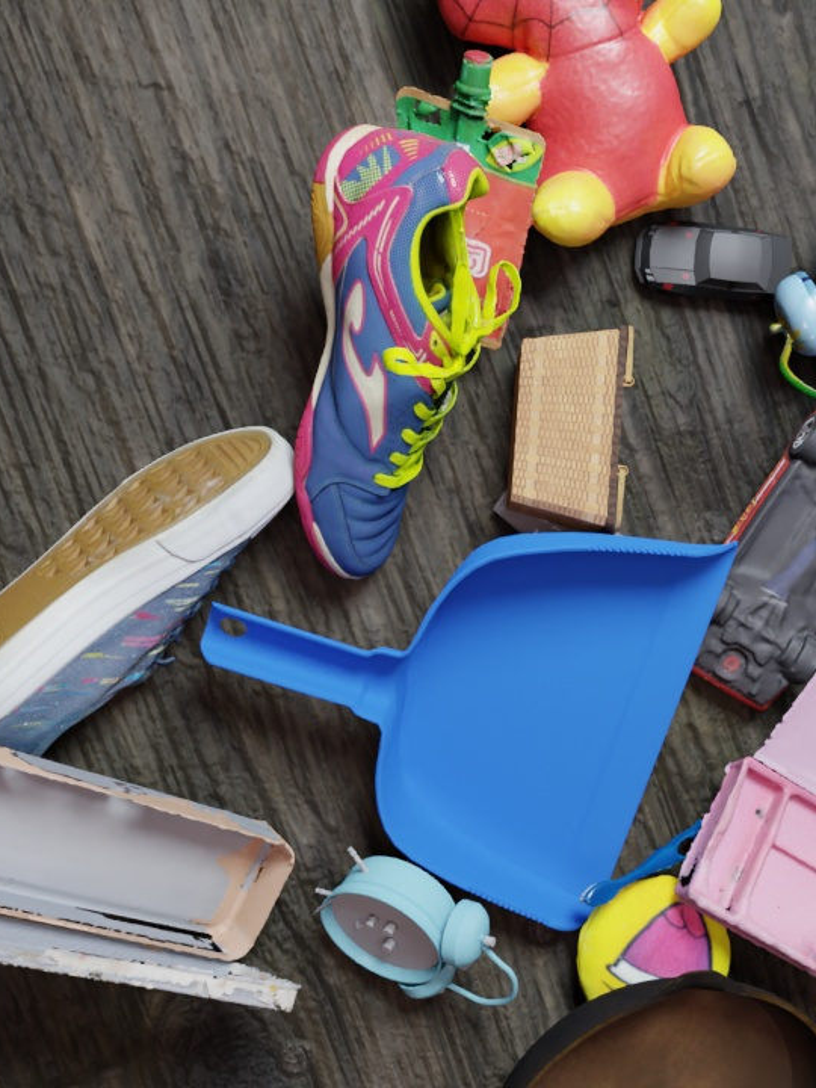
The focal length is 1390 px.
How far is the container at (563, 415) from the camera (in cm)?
77.0
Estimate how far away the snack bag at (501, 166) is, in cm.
72.7
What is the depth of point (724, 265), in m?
0.779
